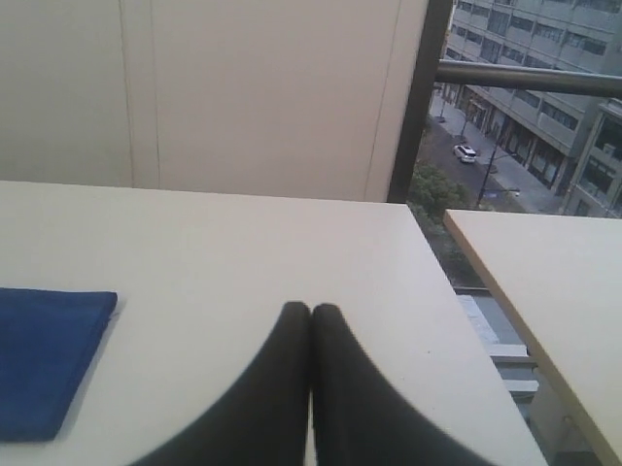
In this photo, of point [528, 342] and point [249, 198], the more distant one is point [249, 198].
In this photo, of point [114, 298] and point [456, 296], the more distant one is point [456, 296].
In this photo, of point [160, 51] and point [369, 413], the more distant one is point [160, 51].
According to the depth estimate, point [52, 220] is 69.5 cm from the camera.
